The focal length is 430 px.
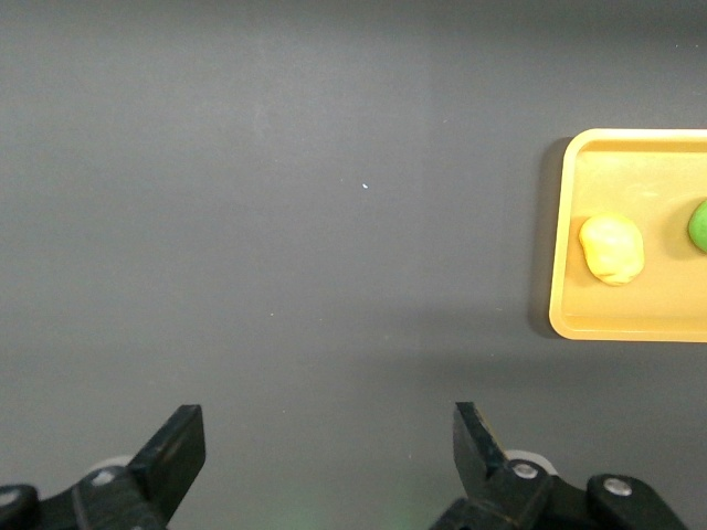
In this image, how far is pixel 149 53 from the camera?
0.539 m

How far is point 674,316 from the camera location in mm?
566

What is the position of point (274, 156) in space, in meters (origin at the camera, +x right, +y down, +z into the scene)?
(-0.107, -0.148, 0.556)

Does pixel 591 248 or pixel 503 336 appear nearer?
pixel 591 248

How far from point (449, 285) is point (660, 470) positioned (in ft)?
1.354

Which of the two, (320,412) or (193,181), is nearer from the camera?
(193,181)

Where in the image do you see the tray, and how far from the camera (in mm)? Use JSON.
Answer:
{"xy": [560, 231], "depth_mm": 530}

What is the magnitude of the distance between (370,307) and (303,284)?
0.318ft

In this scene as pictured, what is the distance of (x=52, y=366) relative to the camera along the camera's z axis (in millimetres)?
619

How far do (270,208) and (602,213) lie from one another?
43.2 cm

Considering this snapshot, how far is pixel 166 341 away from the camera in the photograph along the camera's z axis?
606 mm

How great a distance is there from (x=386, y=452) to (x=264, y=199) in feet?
1.310

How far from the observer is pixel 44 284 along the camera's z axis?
598 millimetres

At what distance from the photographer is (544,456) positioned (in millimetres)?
613

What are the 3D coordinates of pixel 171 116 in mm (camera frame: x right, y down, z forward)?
(-240, -199, 552)

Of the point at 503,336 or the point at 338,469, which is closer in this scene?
the point at 503,336

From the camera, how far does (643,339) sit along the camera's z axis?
55.0 cm

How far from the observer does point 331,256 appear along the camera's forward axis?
575mm
